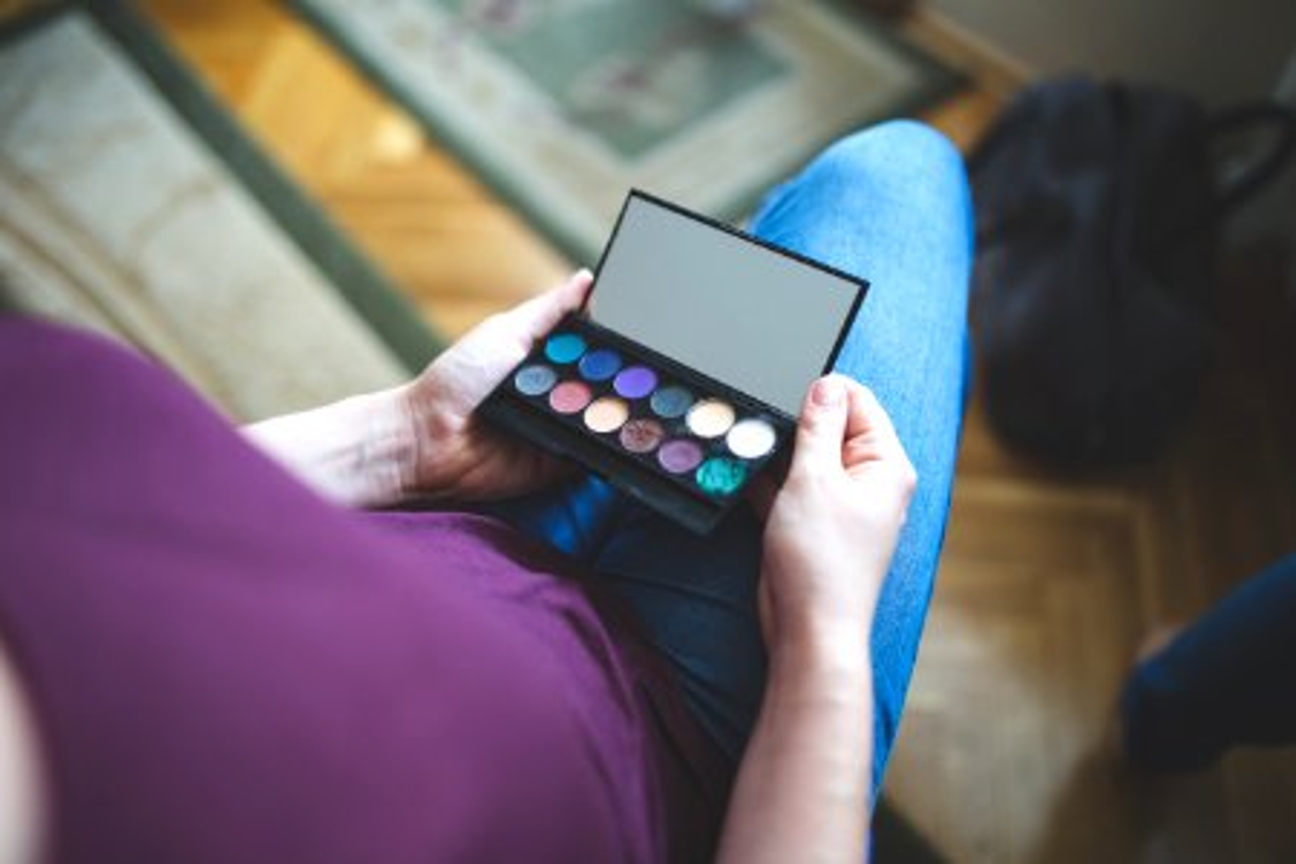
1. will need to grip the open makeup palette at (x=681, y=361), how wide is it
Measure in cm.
Approximately 12.2 cm.
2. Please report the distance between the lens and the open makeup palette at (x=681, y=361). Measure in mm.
Approximately 568 mm.
